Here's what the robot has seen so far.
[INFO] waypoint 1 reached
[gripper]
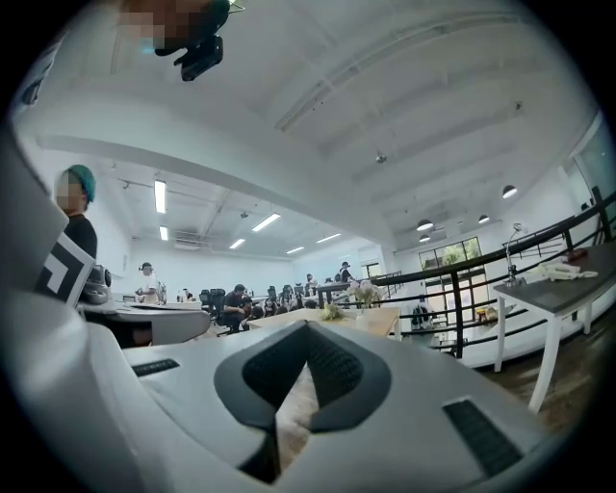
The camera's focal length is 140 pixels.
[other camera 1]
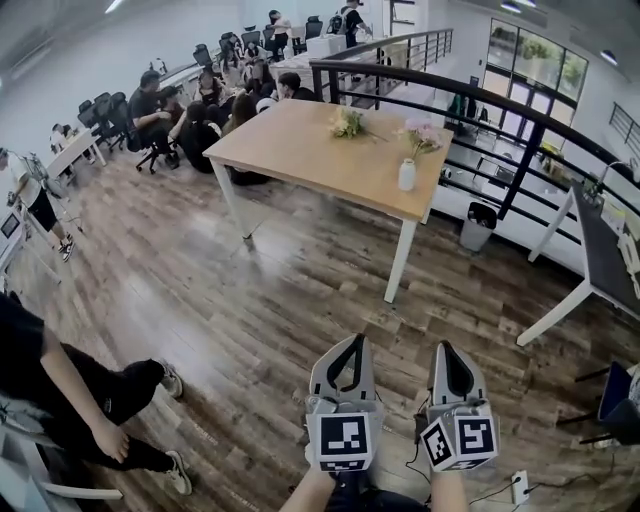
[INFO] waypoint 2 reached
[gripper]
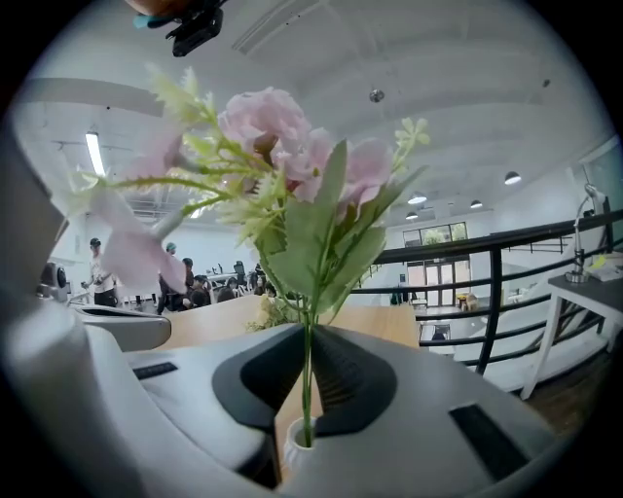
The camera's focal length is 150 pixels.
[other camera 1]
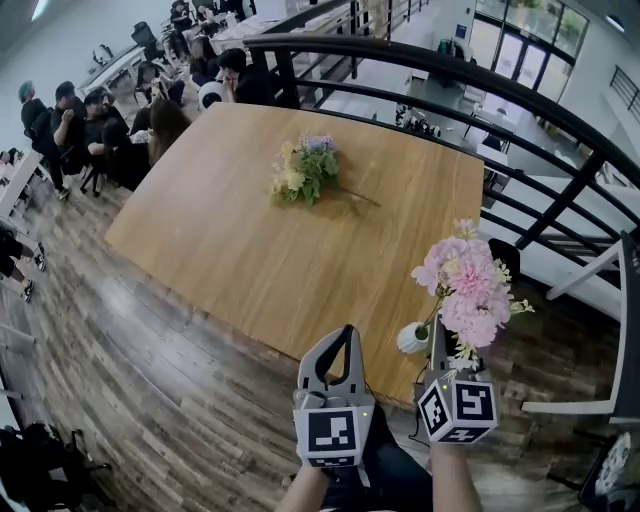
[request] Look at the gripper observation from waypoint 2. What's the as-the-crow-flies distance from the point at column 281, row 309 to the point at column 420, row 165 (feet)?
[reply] About 16.7 ft, straight-line.
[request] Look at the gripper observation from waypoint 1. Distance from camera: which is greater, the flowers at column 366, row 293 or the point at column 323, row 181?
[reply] Probably the point at column 323, row 181.
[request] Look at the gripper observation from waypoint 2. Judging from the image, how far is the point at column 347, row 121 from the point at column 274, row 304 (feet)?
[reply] Close to 10.9 ft.
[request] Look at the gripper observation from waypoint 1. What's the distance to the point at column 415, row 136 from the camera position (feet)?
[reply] Somewhere near 7.2 ft.
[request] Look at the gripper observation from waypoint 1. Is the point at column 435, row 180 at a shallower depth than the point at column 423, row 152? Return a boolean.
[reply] false
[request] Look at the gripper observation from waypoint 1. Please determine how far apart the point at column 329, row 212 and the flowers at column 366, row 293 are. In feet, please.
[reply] The distance is about 6.1 ft.
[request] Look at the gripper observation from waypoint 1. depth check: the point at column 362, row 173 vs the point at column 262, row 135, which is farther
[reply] Probably the point at column 362, row 173.
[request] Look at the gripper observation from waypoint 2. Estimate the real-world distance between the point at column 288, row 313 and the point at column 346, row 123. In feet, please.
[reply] About 11.1 ft apart.
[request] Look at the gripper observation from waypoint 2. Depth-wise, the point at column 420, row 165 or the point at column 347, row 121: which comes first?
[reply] the point at column 347, row 121
